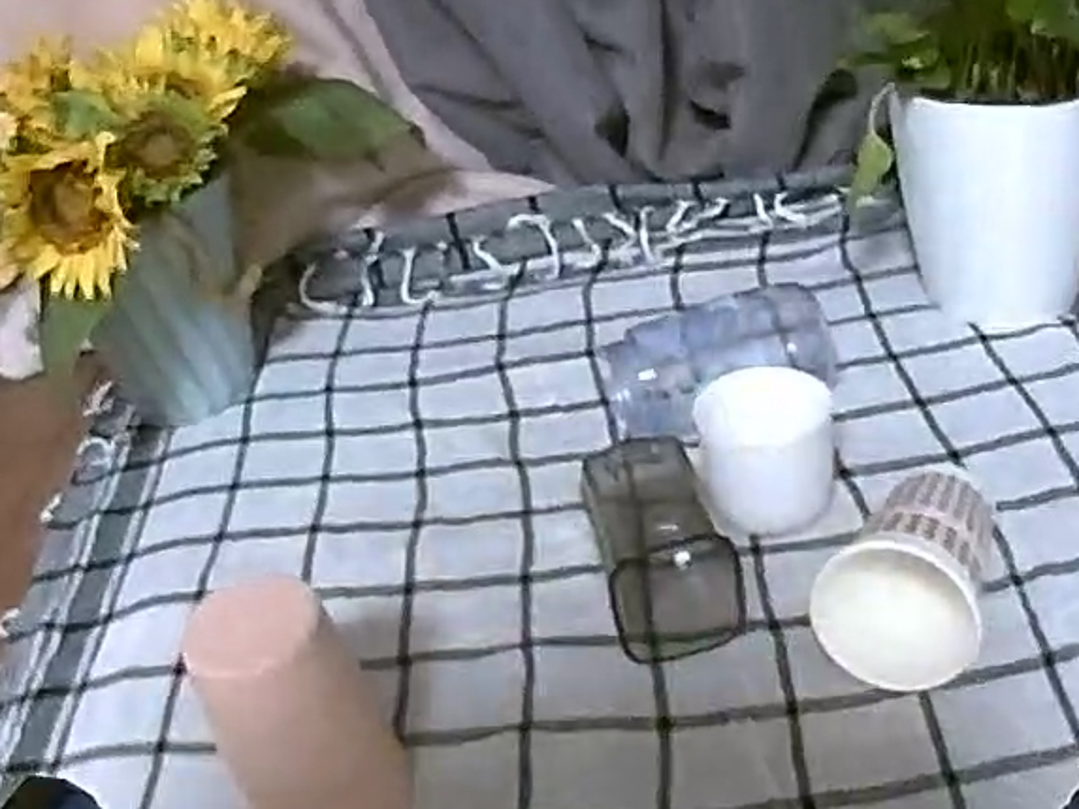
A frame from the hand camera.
Is the white cup seen at (767, 422) less or more of a hazard to an arm working on the right side of the view than to one on the left? -> More
The arm nudges the white cup seen at (767, 422) directly toward the pink cup seen at (296, 719). In which image direction does the white cup seen at (767, 422) move, right or left? -> Left
